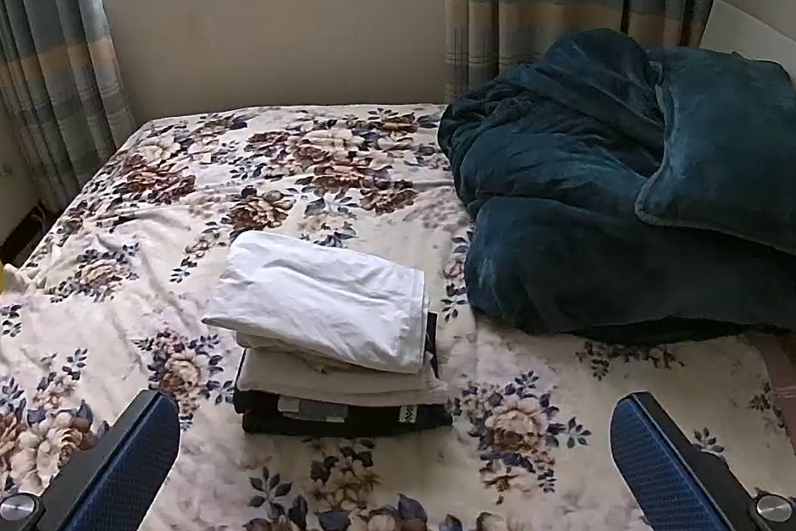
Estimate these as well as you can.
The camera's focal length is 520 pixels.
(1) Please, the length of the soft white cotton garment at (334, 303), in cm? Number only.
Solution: 28.3
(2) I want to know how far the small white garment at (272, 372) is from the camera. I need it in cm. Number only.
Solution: 67.3
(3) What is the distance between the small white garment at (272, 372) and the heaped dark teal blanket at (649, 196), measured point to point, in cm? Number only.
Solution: 60.6
